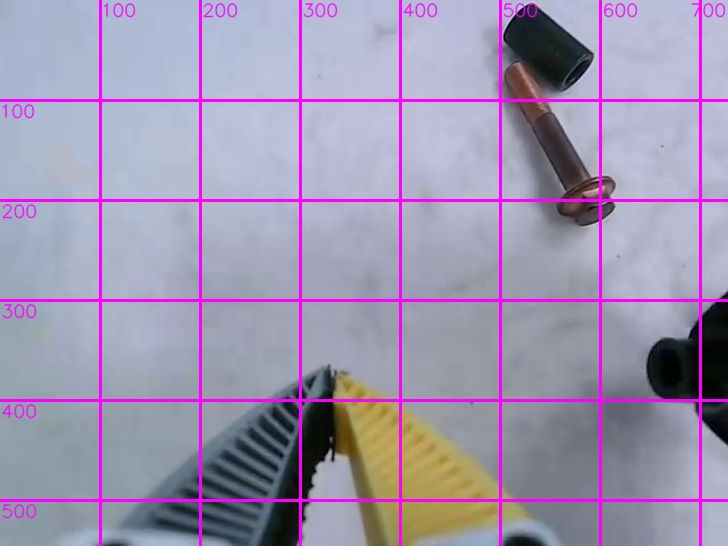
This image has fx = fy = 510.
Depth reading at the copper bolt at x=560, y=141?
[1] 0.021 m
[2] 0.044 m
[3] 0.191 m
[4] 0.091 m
[3] 0.191 m
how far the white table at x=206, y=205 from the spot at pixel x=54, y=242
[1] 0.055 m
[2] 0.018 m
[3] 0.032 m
[1] 0.055 m
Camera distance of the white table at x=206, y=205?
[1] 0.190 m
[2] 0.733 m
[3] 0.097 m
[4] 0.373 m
[1] 0.190 m
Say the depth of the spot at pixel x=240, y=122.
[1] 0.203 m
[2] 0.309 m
[1] 0.203 m
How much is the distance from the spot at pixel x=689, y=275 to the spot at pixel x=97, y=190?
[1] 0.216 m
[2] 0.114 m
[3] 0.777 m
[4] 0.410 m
[1] 0.216 m
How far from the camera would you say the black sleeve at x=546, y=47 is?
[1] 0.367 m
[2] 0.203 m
[2] 0.203 m
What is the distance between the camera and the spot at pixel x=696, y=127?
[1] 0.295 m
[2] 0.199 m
[2] 0.199 m
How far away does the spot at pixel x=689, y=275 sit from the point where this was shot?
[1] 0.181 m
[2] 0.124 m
[1] 0.181 m
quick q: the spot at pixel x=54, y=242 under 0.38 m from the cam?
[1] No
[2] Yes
[2] Yes
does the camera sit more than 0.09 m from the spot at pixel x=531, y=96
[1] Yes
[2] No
[1] Yes
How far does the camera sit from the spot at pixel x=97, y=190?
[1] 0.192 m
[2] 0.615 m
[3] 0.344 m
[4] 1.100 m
[1] 0.192 m
